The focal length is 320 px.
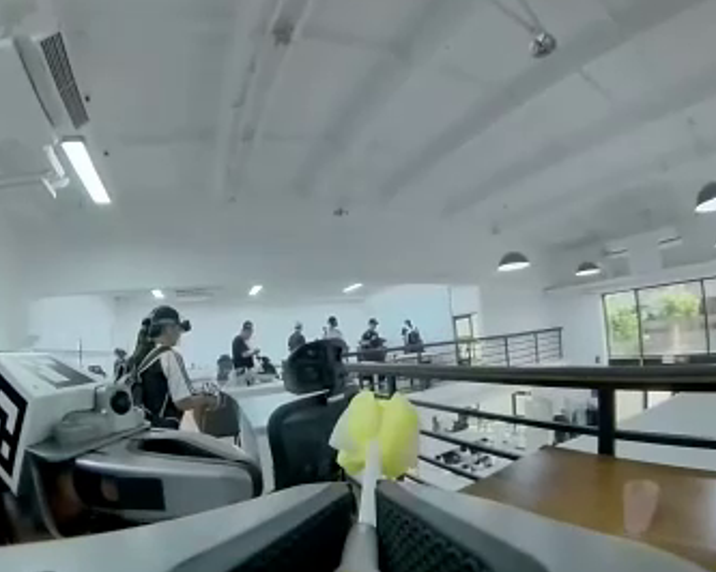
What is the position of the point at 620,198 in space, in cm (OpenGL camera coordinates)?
(478.8, 172.0, -497.7)

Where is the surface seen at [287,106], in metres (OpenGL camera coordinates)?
(-0.756, 1.947, -3.284)

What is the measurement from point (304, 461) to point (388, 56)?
11.044 ft

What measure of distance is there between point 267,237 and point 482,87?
3661mm

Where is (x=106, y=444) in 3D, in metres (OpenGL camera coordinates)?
(-0.162, -0.096, -0.160)

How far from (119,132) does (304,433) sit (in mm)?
3697

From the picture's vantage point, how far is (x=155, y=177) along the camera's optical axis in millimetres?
3838

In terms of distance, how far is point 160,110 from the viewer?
2803 mm

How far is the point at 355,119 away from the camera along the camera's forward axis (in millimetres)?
3664

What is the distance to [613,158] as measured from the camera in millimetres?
4060

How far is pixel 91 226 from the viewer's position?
13.193 feet

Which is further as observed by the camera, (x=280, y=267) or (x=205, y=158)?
(x=280, y=267)

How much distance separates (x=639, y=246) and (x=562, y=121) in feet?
12.26

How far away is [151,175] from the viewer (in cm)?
376.2

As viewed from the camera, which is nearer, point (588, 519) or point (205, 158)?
point (588, 519)

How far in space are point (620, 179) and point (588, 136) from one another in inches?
57.55

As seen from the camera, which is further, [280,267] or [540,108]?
[280,267]

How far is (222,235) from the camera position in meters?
4.85

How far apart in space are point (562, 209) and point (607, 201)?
0.89 m

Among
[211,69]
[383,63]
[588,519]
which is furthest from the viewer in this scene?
[383,63]

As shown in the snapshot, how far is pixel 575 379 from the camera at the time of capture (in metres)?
1.04

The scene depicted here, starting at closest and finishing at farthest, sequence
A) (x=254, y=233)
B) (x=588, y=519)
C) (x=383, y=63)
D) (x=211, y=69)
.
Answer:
1. (x=588, y=519)
2. (x=211, y=69)
3. (x=383, y=63)
4. (x=254, y=233)

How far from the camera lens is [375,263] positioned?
18.698 feet
